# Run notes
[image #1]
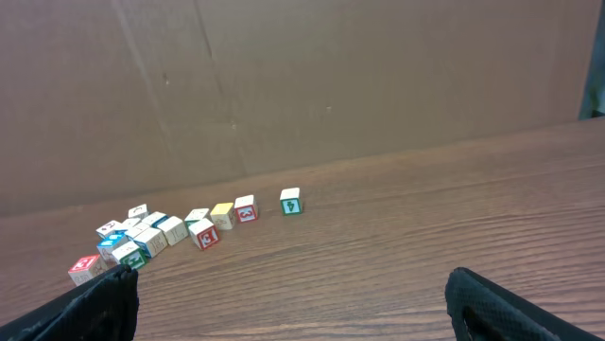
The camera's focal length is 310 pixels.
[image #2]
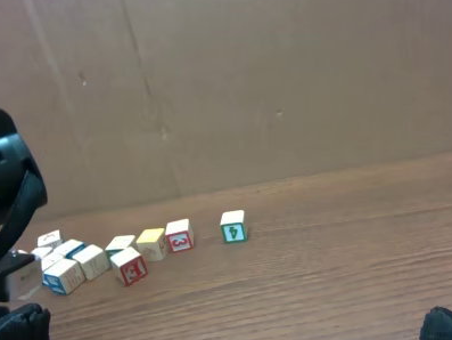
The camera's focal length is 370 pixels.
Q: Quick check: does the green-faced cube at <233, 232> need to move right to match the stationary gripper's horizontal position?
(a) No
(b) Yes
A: b
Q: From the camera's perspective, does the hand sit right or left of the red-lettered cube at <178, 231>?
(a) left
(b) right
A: b
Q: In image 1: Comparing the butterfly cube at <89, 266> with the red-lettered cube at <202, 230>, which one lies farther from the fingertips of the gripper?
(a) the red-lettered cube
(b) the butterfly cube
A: b
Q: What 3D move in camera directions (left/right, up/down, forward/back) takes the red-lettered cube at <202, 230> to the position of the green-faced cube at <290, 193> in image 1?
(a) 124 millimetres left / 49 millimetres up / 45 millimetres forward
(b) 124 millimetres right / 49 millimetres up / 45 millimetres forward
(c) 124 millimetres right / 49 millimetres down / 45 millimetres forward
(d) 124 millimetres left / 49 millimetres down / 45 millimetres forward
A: b
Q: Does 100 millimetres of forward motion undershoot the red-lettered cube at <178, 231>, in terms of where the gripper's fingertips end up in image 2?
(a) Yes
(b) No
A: a
